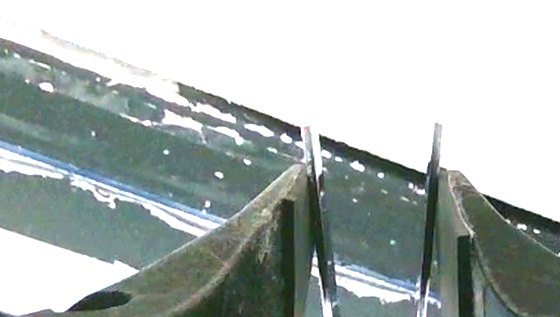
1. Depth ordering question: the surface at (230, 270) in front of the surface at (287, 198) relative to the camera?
Yes
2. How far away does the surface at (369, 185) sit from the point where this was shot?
I'd estimate 10.8 inches.
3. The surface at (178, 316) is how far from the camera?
Roughly 2.7 inches.
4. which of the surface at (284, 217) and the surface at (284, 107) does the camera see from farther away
Looks like the surface at (284, 107).
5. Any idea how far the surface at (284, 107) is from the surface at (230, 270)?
Approximately 6.8 inches.
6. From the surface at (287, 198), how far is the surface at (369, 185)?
About 6.1 inches, straight-line.
